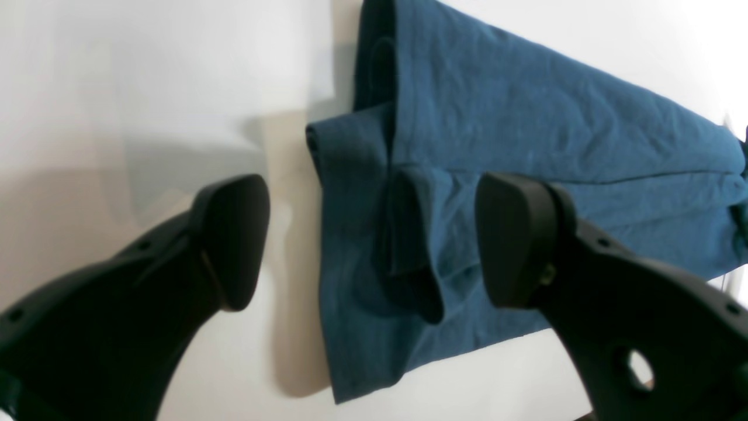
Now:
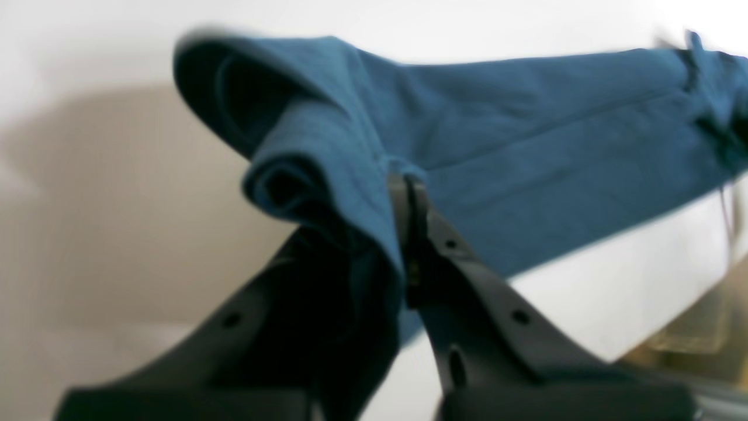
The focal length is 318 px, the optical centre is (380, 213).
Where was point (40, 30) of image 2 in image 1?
out of view
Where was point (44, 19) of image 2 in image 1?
out of view
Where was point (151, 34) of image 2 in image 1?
out of view
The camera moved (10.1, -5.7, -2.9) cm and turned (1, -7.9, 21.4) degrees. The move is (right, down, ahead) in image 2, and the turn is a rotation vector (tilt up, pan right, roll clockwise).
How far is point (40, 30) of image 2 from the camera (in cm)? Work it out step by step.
Match in image 1: out of view, so can't triangulate
Depth by eye ≈ 14.8 cm
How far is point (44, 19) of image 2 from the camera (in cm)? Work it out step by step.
Match in image 1: out of view, so can't triangulate
Depth by eye ≈ 14.9 cm
